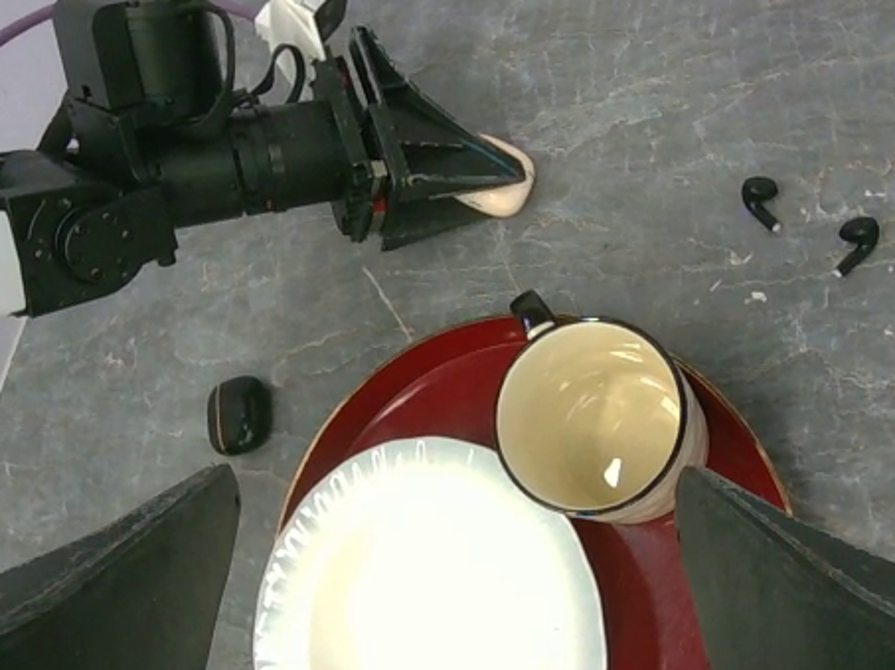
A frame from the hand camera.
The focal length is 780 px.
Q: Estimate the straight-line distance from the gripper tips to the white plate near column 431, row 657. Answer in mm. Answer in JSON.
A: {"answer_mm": 305}
